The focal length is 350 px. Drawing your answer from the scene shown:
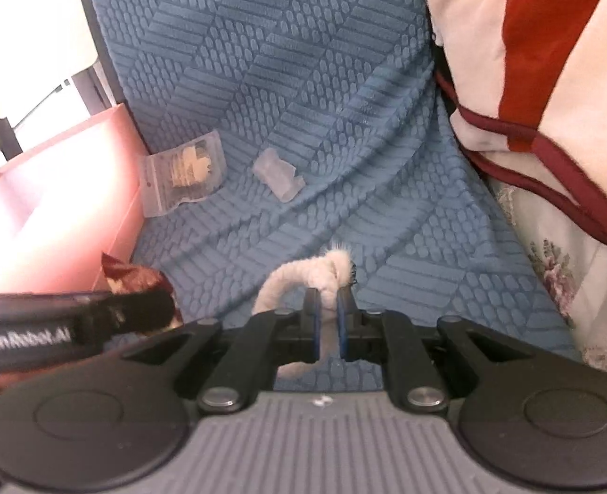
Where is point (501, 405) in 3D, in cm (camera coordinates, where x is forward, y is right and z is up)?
(5.0, 3.5, -2.9)

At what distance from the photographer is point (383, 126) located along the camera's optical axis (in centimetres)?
33.1

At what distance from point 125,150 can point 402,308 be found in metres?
0.34

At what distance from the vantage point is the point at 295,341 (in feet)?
0.31

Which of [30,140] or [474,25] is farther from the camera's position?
[30,140]

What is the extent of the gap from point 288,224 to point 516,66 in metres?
0.23

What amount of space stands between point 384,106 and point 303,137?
95 millimetres

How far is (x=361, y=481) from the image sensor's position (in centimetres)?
4.0

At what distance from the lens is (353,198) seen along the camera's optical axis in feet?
1.04

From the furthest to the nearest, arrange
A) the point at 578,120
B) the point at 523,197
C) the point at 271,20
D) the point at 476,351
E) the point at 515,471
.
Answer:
the point at 271,20 → the point at 523,197 → the point at 578,120 → the point at 476,351 → the point at 515,471

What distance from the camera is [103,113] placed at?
14.36 inches

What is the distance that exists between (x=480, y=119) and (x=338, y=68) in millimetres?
170

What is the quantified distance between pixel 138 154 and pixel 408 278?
34.6cm

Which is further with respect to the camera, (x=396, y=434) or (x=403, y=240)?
(x=403, y=240)

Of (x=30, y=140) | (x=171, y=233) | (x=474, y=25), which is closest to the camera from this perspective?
(x=474, y=25)

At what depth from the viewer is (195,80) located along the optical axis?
34.2 cm

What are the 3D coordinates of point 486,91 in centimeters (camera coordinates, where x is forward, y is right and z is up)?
(22.0, 14.0, 11.8)

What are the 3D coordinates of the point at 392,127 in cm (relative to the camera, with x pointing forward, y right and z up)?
(32.6, 9.0, 11.9)

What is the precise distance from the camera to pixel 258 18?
29.8 centimetres

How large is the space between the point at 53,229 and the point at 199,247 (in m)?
0.14

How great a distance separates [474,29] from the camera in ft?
0.67

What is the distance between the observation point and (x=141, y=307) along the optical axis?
15.6 centimetres

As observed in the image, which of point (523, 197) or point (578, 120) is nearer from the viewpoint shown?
point (578, 120)
